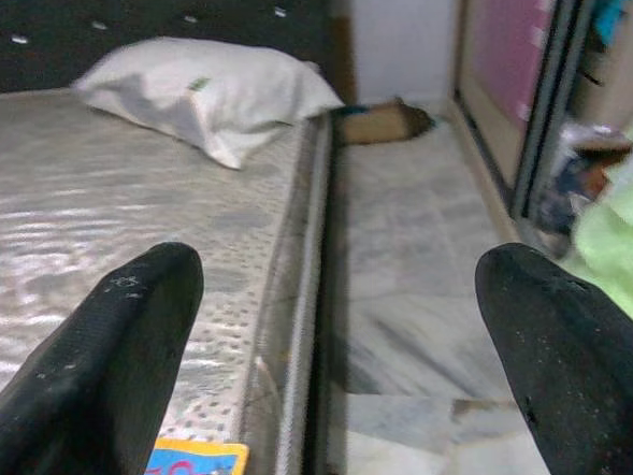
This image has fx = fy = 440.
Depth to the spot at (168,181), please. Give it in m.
0.847 m.
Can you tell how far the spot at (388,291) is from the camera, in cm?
108.6 cm.
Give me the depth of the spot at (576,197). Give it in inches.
36.2 in.
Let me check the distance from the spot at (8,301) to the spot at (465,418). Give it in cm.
79.8 cm.
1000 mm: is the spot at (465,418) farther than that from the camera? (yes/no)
No.
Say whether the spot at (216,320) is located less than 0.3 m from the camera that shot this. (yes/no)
No.
